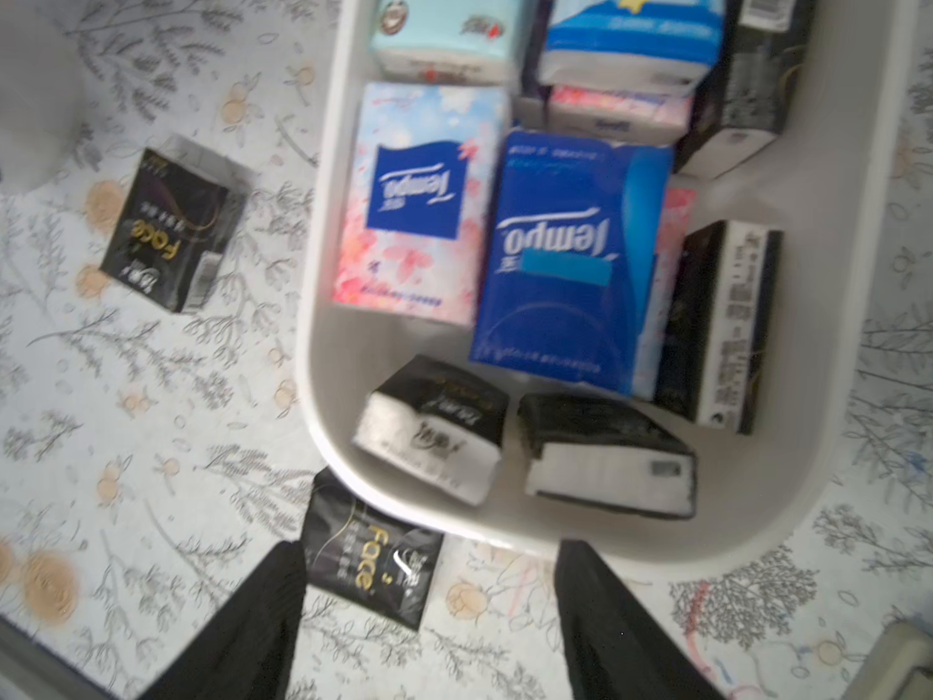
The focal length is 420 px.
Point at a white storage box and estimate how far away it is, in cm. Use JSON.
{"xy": [810, 188], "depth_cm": 13.0}
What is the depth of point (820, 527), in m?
0.174
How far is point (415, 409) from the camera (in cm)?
13.6
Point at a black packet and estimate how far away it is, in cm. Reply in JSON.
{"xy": [371, 557], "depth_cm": 18.1}
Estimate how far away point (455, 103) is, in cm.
13.7
